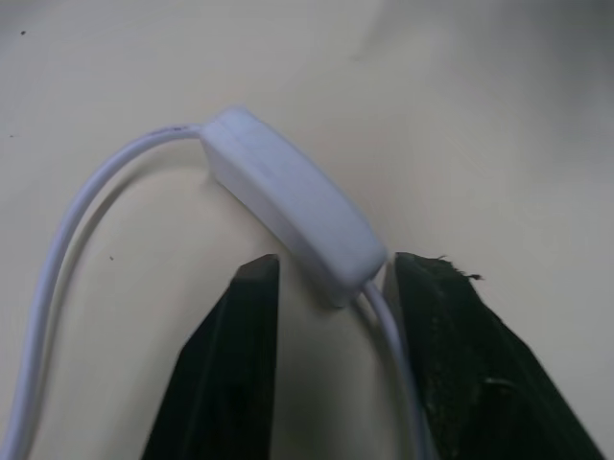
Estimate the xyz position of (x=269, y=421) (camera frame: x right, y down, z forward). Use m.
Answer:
(-0.009, 0.043, 0.085)

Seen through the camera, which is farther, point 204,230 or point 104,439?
point 204,230

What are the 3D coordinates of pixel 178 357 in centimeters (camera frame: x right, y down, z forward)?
(-2.5, 2.5, 7.3)

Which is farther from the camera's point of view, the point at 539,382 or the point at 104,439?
the point at 104,439

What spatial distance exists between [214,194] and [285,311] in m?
0.05

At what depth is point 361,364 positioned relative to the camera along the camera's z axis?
9.8 centimetres

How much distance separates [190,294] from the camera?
0.11 m

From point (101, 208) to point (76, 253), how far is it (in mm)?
16

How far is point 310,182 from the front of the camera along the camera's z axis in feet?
0.30

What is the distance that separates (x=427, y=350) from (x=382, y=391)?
0.02m

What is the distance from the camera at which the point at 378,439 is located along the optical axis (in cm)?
8.9

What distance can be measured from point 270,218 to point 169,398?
5.1cm

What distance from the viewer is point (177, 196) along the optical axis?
0.403 ft

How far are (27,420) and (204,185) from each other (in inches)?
3.09

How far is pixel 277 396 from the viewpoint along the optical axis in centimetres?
9.5

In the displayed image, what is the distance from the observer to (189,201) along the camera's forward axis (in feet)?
0.40

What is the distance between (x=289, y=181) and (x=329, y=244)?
18 mm

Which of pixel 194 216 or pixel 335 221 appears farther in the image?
pixel 194 216

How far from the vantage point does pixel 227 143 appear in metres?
0.10

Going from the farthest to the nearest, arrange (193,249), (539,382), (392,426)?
1. (193,249)
2. (392,426)
3. (539,382)

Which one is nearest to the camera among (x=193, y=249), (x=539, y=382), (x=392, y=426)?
(x=539, y=382)

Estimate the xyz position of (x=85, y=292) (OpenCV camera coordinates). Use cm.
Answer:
(-6.3, 1.8, 10.7)

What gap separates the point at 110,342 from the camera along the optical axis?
0.10 metres
